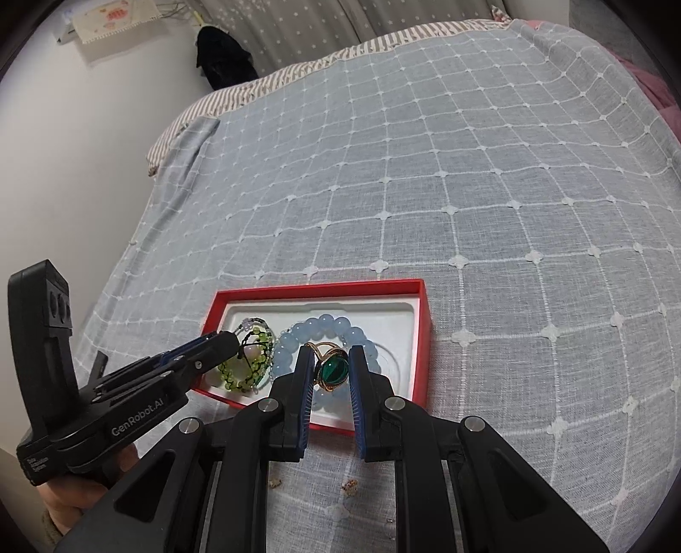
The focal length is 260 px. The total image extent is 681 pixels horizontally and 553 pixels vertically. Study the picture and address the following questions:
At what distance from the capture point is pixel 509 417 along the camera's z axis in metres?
0.125

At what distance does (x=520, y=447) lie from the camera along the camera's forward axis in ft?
0.358

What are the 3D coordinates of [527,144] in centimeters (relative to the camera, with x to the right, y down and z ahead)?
(27.8, -20.4, 25.4)

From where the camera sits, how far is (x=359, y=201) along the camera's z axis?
0.309m

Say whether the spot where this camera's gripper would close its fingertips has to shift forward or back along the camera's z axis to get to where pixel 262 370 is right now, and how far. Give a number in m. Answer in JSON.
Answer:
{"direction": "forward", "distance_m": 0.054}

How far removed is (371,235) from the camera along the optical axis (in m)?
0.268

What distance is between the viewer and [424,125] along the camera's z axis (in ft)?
1.240

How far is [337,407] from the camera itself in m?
0.145

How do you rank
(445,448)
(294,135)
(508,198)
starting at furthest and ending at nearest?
(294,135) → (508,198) → (445,448)

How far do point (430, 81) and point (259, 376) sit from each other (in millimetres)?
618

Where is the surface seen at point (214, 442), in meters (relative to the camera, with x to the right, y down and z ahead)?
(-0.036, 0.047, 0.063)

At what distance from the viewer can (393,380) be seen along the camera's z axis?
0.479 feet

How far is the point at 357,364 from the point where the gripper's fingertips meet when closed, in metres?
0.028

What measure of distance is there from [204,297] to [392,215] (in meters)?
0.269

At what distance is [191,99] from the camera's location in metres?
1.626

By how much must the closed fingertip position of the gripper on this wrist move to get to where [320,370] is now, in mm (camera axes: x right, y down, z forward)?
(-8, 6, -2)

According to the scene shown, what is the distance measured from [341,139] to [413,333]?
438 mm

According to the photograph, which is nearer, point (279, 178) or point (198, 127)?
point (279, 178)

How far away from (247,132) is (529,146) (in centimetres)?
75.1

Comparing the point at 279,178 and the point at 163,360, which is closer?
the point at 163,360

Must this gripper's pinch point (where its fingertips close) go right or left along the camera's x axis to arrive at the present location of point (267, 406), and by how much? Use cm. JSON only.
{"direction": "left", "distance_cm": 2.2}

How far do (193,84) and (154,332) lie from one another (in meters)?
2.525

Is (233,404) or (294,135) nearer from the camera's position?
(233,404)

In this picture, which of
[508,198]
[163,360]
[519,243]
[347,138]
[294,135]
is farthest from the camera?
[294,135]

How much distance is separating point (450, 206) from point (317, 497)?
0.965 ft

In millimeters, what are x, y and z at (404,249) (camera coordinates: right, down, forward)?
(68, -35, 240)

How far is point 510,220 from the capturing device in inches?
8.10
